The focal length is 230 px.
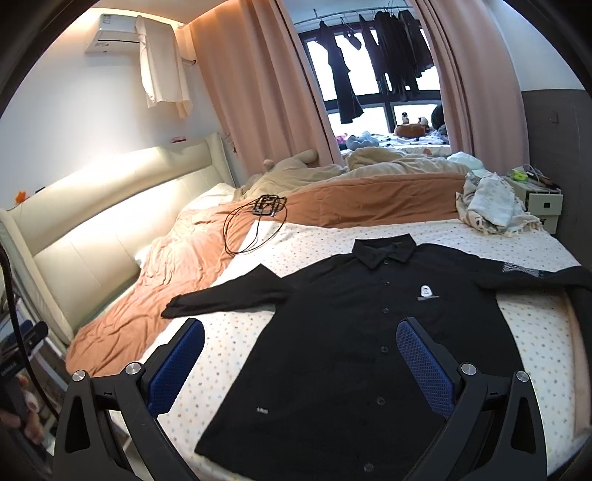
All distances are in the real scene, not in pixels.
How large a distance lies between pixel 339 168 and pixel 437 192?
2.273 ft

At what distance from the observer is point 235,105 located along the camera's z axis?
1.513 metres

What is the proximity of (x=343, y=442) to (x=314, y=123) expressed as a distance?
169.0 cm

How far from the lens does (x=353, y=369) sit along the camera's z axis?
0.334 meters

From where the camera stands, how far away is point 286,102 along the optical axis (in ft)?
4.634

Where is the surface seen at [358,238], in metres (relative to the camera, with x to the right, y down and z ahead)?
(0.205, -0.056, 0.774)

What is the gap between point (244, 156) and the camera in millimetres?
1740

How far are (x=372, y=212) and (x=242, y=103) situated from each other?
4.622ft

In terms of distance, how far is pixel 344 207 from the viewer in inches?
35.60

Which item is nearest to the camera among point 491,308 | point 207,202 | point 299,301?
point 491,308

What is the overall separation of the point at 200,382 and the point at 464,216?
968 mm

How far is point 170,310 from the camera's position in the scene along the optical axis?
61.7 cm

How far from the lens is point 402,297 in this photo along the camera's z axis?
461 millimetres

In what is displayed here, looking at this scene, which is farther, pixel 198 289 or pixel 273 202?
pixel 273 202

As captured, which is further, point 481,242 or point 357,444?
point 481,242

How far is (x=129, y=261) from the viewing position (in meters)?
0.907

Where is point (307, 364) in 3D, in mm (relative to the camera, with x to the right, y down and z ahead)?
(13, 193, 366)
